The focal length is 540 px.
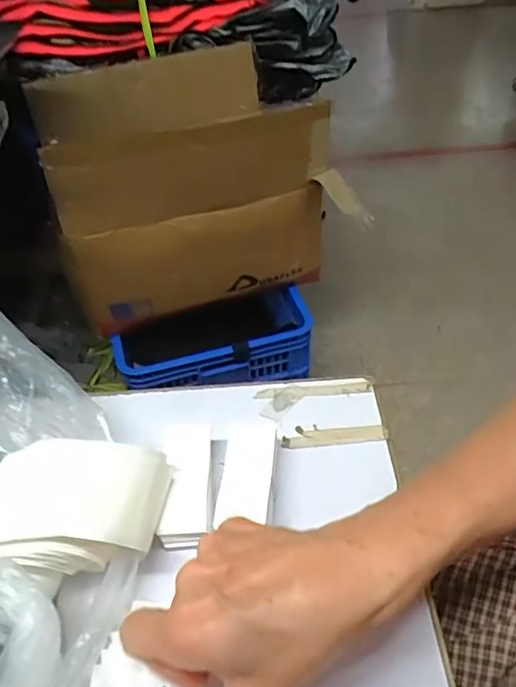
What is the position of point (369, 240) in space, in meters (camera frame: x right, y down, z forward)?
(0.376, -0.347, 1.835)

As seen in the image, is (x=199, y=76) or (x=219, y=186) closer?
(x=219, y=186)

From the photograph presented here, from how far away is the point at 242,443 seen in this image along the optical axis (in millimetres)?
394

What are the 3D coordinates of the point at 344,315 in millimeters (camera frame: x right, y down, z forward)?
(241, -78, 1523)

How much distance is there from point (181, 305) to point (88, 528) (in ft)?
2.729

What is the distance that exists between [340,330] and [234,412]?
3.476 ft

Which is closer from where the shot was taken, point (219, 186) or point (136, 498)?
point (136, 498)

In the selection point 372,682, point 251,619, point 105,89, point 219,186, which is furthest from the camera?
point 105,89

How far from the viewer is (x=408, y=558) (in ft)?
0.802

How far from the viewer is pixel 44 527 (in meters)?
0.283

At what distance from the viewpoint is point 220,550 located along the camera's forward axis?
0.264 metres

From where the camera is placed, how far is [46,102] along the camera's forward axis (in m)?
1.156

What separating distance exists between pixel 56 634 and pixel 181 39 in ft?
4.337

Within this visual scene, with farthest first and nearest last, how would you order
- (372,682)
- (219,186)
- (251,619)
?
(219,186) > (372,682) > (251,619)

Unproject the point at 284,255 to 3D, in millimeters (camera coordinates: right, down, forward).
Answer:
(55, -184, 1132)

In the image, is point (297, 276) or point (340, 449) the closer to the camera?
point (340, 449)

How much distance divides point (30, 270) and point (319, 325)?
851mm

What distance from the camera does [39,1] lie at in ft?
4.067

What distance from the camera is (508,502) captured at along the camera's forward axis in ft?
0.856

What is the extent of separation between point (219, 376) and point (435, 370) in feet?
2.049

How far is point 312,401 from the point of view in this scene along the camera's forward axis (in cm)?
41.8

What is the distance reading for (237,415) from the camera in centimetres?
41.0

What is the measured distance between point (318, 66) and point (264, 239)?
0.532m
